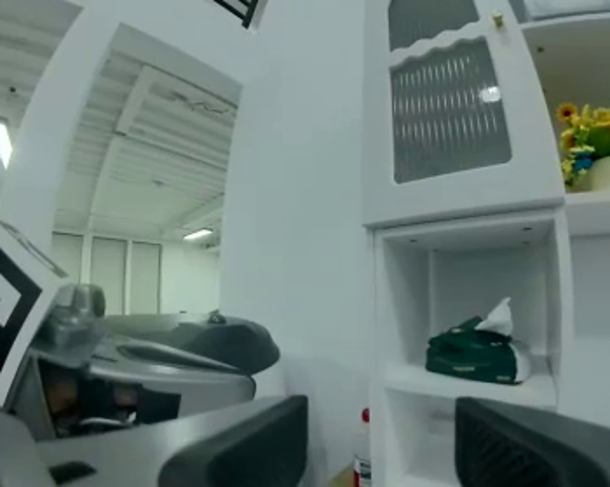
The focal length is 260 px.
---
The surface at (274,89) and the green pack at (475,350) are 137.6 centimetres apart.
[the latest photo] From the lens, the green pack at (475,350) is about 30.3 centimetres away.
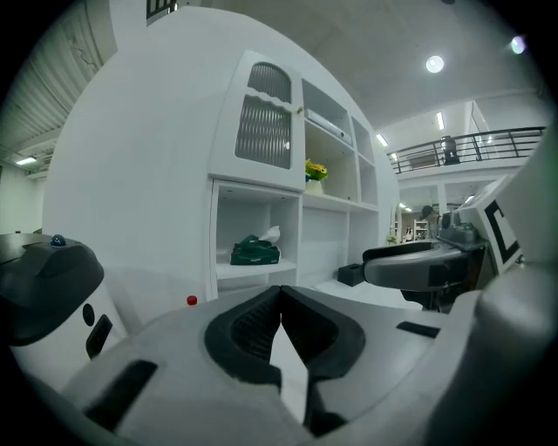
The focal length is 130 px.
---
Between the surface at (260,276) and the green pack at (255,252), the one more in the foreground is the green pack at (255,252).
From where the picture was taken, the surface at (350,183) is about 67.7 centimetres away.
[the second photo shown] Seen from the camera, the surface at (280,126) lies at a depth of 38.7 centimetres.
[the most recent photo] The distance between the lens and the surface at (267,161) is 36.4 centimetres.
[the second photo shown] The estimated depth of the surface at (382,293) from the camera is 61.6 centimetres.
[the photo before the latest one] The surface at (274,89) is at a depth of 124.8 centimetres.
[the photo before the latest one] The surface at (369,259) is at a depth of 42.3 centimetres.
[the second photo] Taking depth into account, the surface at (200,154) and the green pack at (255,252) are 47.6 centimetres apart.
